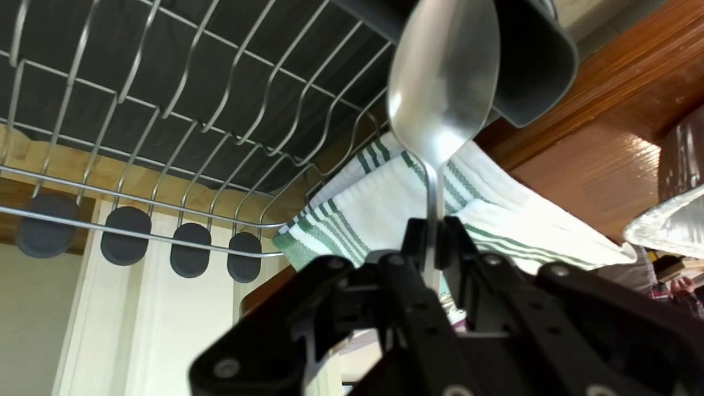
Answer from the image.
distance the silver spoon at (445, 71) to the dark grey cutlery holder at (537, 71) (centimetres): 10.4
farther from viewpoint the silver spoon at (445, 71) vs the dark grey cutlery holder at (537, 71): dark grey cutlery holder
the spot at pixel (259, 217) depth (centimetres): 50.1
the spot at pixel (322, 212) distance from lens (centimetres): 38.2
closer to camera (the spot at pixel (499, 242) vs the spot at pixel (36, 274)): spot at pixel (499, 242)
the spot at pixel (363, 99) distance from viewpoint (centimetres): 36.9
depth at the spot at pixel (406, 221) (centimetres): 35.4
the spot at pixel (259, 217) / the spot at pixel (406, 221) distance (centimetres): 22.0
